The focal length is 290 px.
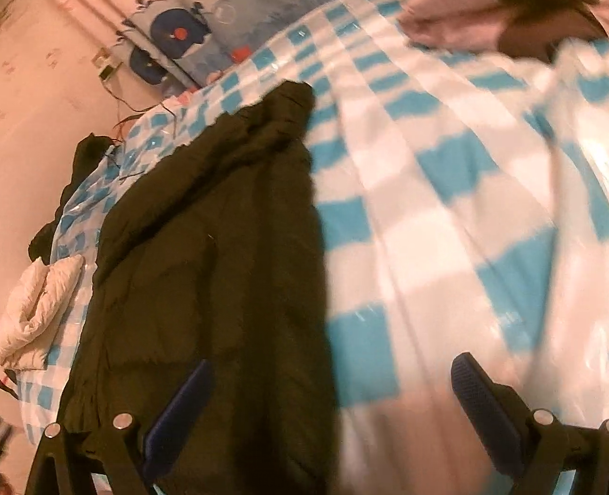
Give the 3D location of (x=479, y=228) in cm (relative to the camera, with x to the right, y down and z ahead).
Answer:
(11.3, -1.5, 16.5)

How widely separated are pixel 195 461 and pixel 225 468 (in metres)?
0.033

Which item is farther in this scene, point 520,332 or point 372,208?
point 372,208

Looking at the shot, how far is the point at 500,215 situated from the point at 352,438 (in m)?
0.170

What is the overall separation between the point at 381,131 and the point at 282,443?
291 mm

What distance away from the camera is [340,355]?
0.176 meters

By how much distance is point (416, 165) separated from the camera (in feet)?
0.741

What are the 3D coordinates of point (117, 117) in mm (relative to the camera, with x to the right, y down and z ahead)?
(-915, -644, 1090)

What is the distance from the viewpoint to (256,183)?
0.329 m

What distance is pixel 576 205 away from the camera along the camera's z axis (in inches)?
5.02

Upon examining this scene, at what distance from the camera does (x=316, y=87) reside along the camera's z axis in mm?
461

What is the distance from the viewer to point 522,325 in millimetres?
118

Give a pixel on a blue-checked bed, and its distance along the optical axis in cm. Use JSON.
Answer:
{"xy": [498, 206], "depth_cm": 16.5}

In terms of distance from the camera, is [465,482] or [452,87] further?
[452,87]

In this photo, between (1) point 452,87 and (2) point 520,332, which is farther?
(1) point 452,87

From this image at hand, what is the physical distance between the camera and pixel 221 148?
38.0 centimetres

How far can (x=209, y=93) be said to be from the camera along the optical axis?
77.2 cm

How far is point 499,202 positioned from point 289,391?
0.184 metres
